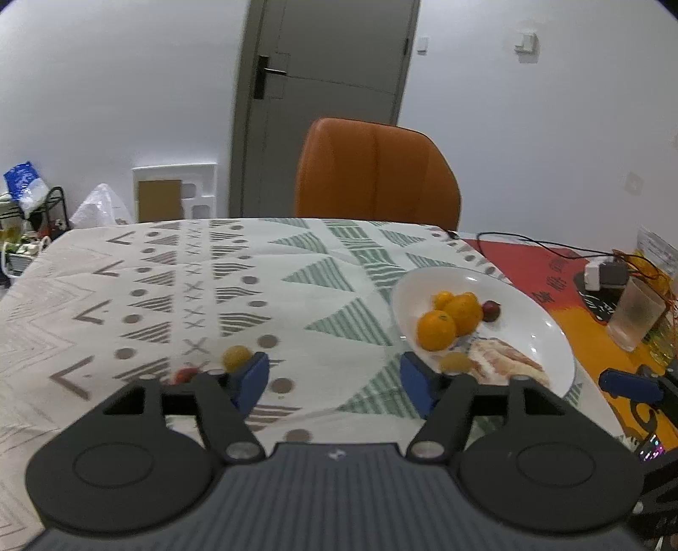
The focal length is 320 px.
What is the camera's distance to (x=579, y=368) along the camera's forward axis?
27.2 centimetres

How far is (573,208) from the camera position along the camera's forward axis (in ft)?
2.377

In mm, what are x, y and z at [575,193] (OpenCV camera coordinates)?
(708, -264, 708)

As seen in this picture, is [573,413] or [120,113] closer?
[573,413]

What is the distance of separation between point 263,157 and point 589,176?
4.758 ft

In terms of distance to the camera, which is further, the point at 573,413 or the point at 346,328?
the point at 346,328

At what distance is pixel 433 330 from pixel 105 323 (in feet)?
1.007

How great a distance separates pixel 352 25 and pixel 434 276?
1.598 meters

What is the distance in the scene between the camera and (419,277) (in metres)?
0.336

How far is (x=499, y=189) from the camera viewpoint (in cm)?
101.4

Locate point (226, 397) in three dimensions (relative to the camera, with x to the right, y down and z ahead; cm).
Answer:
(-3.1, 3.2, 8.1)

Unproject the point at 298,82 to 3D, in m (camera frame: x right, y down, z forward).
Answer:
(-0.189, -1.008, 1.351)

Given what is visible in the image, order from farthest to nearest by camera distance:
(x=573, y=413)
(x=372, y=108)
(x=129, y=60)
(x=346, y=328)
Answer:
1. (x=372, y=108)
2. (x=129, y=60)
3. (x=346, y=328)
4. (x=573, y=413)

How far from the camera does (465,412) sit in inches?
2.90

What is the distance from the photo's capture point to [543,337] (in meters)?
0.294

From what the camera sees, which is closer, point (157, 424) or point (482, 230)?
point (157, 424)

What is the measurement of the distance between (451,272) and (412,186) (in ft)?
1.724

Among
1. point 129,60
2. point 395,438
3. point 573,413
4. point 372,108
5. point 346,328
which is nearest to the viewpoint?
point 573,413

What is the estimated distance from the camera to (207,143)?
139.0cm

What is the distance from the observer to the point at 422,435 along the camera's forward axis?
65 mm

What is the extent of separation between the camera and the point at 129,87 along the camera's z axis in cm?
107.6

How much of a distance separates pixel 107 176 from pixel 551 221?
198.0 centimetres

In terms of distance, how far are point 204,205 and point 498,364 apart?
1604 millimetres
